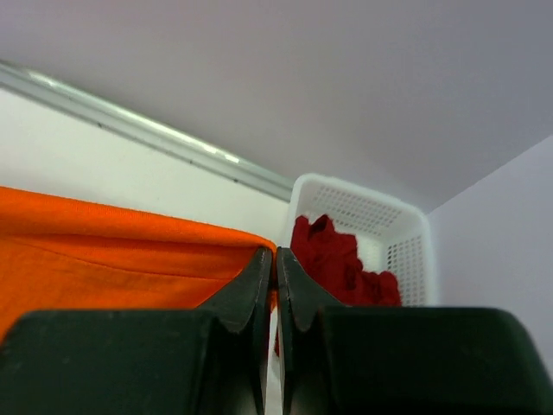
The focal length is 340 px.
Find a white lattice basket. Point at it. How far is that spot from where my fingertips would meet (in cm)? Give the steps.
Where the fingertips would meet: pixel (273, 253), depth ≈ 14.9 cm
White lattice basket: pixel (390, 229), depth ≈ 67.3 cm
Ahead = object depth − fingertip depth = 67.3 − 14.9 = 52.4 cm
Right of the fingertips ≈ 23.2 cm
Down from the fingertips ≈ 2.6 cm
Total distance = √(ahead² + right² + down²) = √(52.4² + 23.2² + 2.6²) = 57.4 cm
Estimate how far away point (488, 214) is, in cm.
51.1
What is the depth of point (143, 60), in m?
0.542
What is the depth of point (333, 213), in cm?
66.4
